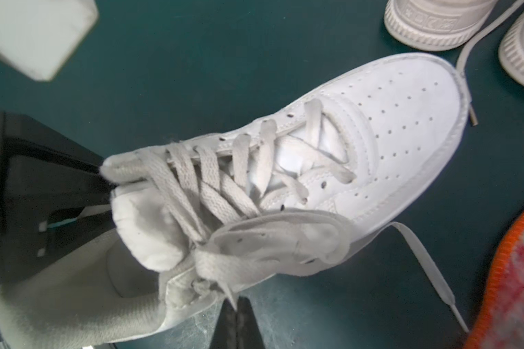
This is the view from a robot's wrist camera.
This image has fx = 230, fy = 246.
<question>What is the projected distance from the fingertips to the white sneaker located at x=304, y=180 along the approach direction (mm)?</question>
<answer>46</answer>
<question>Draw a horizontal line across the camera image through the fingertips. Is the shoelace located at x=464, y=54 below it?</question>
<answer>no</answer>
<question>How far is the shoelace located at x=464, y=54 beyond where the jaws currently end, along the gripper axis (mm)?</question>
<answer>177</answer>
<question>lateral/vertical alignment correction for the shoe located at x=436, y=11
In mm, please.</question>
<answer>165 right / 121 up</answer>
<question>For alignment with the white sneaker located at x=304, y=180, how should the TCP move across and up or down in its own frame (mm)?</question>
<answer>34 right / 35 up</answer>
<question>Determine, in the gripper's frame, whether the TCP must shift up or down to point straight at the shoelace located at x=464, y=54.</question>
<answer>up</answer>
